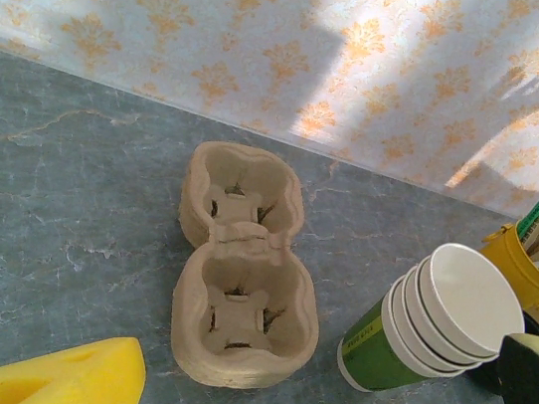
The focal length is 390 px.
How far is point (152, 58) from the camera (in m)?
0.463
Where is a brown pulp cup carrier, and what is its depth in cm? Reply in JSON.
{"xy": [239, 270], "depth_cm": 32.2}
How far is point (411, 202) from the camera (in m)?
0.601
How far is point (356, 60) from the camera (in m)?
0.487
